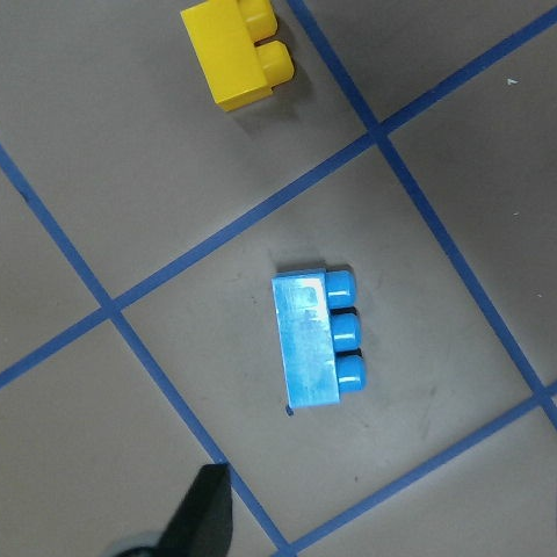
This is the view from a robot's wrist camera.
How far does the hand have to reach forward to get level with the yellow brick near <233, 52>?

21.4 centimeters

Approach-axis distance from fingertips to the blue brick near <318, 355>, please.

21.9 centimeters

In this picture, the blue brick near <318, 355> is left of the gripper or right?

left

Relative to my gripper, is the yellow brick near <233, 52> on the left or the right?

left

In the end effector frame, what up/down move lines me up with the yellow brick near <233, 52>?

18.4 centimeters up

